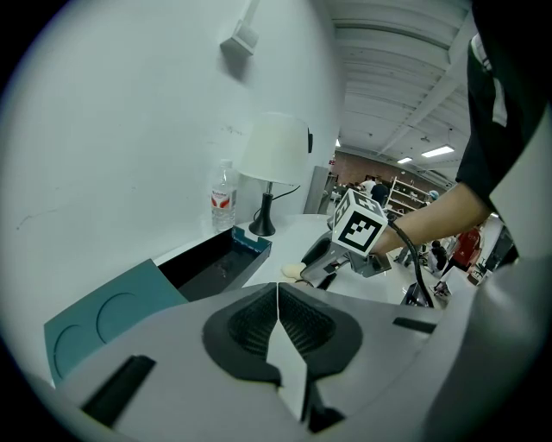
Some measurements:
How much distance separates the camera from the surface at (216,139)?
The range from the camera to the surface at (216,139) is 29.2cm.
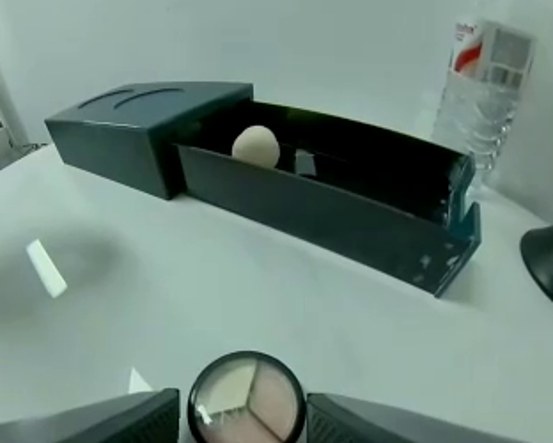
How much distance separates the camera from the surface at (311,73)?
The range from the camera to the surface at (311,73) is 33.6cm.
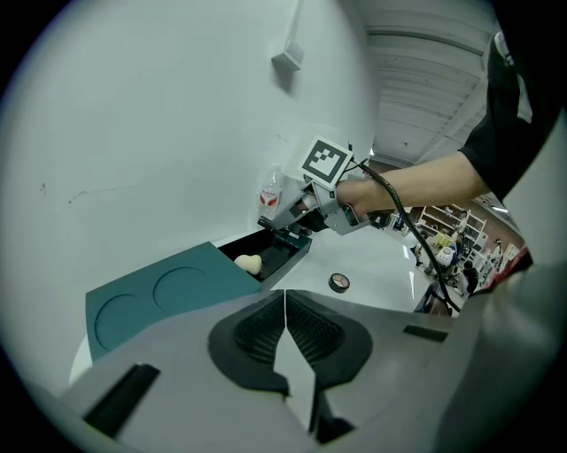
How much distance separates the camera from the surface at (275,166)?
The range from the camera to the surface at (275,166) is 35.8cm.
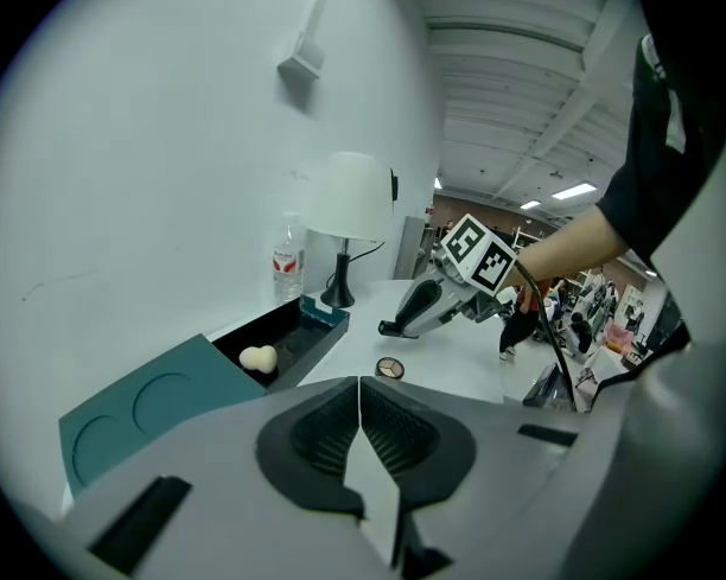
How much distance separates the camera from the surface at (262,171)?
The range from the camera to the surface at (262,171) is 28.3cm.
